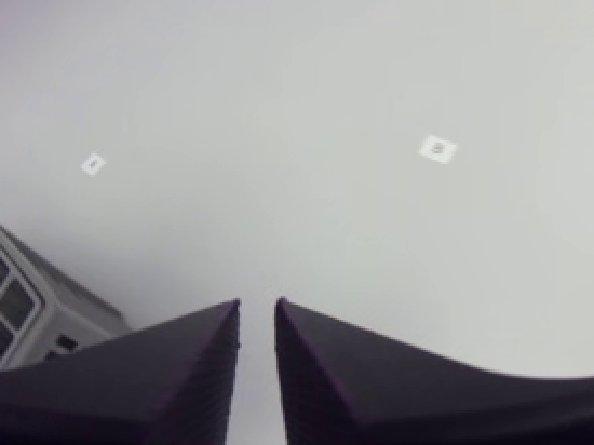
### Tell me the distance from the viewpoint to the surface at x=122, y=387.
~5 centimeters

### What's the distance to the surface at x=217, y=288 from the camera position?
~26 centimeters

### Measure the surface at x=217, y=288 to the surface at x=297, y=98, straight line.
~13 centimeters

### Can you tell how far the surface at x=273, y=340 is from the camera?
~24 centimeters

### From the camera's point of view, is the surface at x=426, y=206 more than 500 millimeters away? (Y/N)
N

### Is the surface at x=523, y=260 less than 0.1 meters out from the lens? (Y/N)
N

